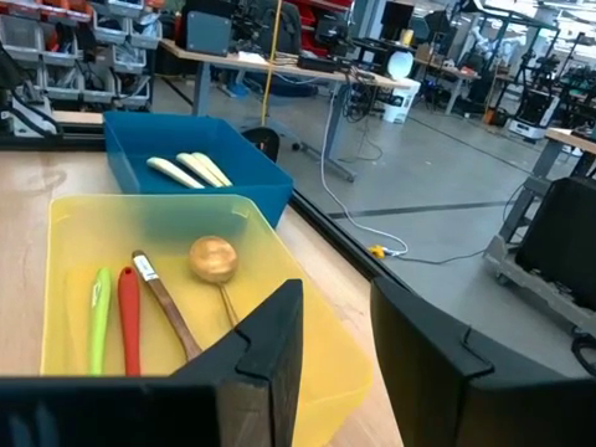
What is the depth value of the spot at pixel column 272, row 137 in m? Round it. 0.8
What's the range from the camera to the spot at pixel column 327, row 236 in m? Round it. 0.5
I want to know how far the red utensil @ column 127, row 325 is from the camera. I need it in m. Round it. 0.3
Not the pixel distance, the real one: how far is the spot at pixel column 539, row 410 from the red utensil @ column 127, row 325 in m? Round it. 0.3
